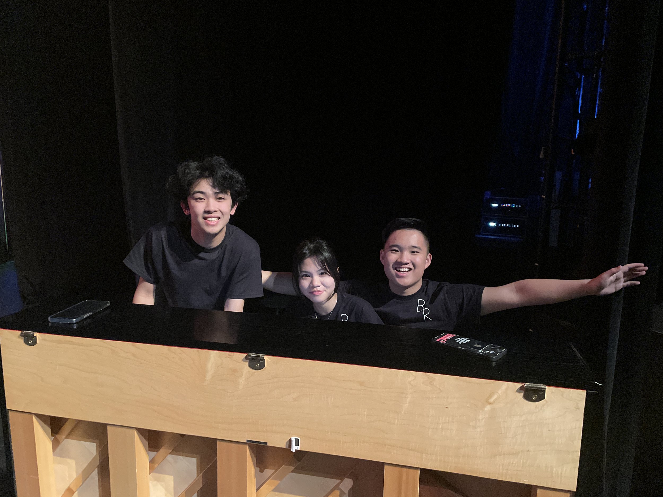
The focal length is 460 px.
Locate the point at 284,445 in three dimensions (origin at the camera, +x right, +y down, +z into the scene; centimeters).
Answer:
(-11, 47, 109)

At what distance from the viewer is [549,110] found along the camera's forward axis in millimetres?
1229

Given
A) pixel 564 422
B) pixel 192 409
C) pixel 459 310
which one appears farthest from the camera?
pixel 459 310

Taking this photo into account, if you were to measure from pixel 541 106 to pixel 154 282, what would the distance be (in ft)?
4.37

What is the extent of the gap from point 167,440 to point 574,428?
1005 millimetres

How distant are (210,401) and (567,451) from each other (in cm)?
80

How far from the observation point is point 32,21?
1.57 metres

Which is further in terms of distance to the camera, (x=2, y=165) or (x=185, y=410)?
(x=2, y=165)

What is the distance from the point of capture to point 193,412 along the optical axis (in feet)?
3.68

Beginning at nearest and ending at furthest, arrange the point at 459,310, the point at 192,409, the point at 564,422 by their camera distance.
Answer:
the point at 564,422 → the point at 192,409 → the point at 459,310

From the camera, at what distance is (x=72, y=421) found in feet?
4.21

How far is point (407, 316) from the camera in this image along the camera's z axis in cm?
143

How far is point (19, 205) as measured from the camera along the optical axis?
1641 millimetres

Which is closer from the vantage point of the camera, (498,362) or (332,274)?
(498,362)

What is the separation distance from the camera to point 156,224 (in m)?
1.55

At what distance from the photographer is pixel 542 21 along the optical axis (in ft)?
3.96

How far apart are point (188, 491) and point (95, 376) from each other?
39 cm

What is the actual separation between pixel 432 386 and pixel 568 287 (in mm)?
593

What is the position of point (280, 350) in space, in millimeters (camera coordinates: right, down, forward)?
(-121, 241, 1080)

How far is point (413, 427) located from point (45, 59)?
165 centimetres

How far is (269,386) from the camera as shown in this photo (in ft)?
3.54

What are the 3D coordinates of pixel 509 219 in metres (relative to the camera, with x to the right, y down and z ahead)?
(0.50, -0.08, 1.29)

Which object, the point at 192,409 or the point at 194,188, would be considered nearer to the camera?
the point at 192,409
